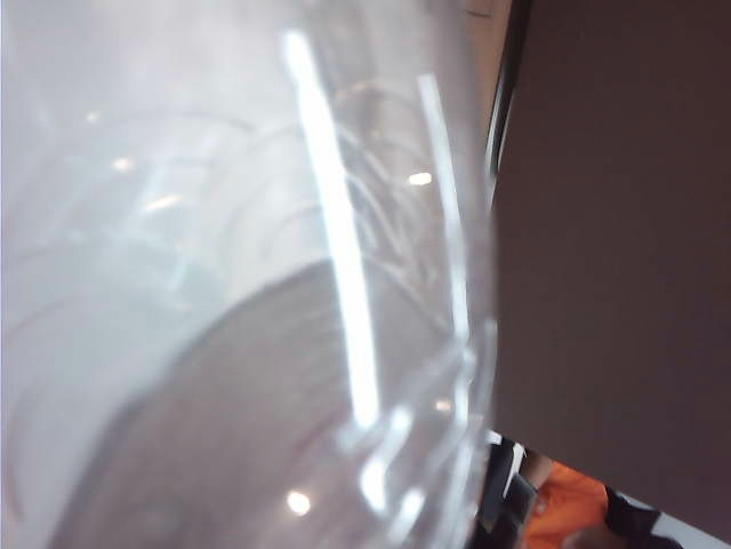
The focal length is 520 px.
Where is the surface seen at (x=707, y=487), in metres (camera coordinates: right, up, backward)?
(0.311, -0.199, -0.481)

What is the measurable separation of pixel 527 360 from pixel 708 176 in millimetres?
243

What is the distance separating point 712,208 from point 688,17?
146 millimetres

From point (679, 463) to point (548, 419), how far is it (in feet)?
0.40

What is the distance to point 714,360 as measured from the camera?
44.6 centimetres

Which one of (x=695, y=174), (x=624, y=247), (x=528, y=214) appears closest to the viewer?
(x=695, y=174)

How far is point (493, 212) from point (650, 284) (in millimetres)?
156

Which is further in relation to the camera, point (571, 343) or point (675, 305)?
point (571, 343)

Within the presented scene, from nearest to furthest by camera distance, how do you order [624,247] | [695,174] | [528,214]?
1. [695,174]
2. [624,247]
3. [528,214]

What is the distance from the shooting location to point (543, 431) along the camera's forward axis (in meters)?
0.57

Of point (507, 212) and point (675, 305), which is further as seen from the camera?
point (507, 212)

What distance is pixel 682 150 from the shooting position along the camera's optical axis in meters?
0.42

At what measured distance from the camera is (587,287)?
492 mm

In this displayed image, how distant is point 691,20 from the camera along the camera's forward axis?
0.39 metres

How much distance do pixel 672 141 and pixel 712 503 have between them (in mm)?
336

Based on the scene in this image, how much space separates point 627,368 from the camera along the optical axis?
1.614ft

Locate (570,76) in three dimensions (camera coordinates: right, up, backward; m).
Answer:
(0.171, 0.169, -0.449)

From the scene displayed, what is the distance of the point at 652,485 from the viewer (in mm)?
512

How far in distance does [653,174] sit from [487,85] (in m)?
0.16

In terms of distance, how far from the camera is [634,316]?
47.4 cm

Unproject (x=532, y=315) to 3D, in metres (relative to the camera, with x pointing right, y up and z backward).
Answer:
(0.165, -0.043, -0.533)

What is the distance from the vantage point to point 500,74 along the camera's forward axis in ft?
1.63

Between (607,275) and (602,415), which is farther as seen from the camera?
(602,415)
